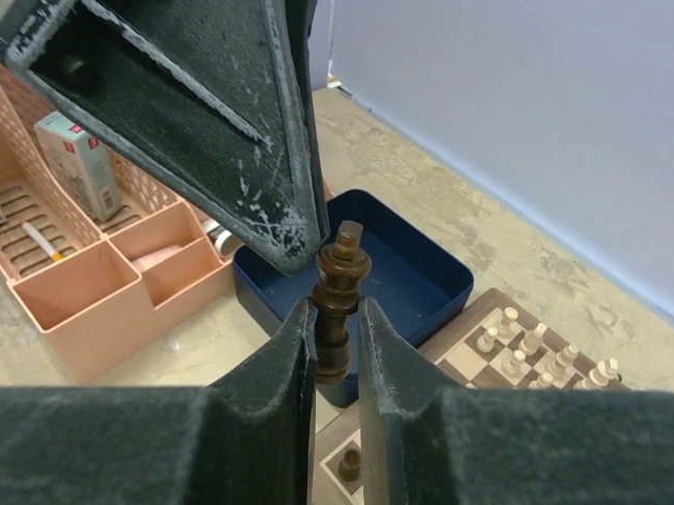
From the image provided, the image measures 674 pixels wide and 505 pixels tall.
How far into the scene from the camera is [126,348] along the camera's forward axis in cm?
42.4

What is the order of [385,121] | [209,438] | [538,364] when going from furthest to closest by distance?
[385,121]
[538,364]
[209,438]

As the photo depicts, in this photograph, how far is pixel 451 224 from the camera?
59.4cm

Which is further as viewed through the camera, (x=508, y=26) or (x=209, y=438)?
(x=508, y=26)

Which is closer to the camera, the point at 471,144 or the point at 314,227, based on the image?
the point at 314,227

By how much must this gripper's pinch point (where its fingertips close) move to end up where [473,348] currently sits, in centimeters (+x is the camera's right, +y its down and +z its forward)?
(13.1, 7.5, 28.7)

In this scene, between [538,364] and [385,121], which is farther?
[385,121]

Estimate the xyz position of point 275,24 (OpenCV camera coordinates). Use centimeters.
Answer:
(-1.5, -5.5, 11.1)

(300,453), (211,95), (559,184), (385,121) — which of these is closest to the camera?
(300,453)

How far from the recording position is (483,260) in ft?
1.816

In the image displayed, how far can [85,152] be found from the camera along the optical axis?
47.6 cm

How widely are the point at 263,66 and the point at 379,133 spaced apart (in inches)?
25.08

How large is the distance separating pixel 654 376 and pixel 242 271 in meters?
0.432

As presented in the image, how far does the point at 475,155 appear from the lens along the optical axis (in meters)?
0.664

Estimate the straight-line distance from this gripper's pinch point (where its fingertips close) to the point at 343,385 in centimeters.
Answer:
25.4

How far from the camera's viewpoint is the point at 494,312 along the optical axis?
0.468 metres

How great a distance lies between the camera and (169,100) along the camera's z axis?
115 mm

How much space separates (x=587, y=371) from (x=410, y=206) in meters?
0.290

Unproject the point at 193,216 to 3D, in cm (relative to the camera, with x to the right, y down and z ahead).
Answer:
(-14.2, -3.6, 45.4)

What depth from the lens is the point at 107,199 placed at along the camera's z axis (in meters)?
0.535

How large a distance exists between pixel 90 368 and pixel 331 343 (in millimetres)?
351

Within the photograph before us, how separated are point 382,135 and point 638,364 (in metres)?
0.466

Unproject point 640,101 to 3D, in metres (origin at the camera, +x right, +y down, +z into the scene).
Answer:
(0.317, -0.158, 0.471)

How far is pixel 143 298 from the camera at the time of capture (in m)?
0.402

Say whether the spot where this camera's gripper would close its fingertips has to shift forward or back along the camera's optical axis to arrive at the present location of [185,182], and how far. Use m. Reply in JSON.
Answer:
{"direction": "back", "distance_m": 0.032}

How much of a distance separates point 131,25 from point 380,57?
2.250ft

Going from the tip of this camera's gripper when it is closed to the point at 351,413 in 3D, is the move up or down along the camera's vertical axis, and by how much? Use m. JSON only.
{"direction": "down", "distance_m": 0.119}
